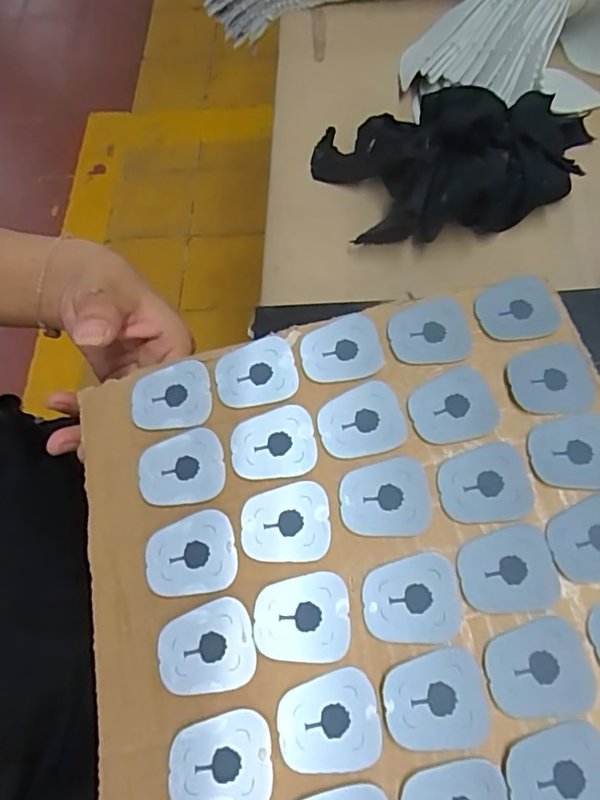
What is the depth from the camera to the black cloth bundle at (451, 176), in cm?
30.5
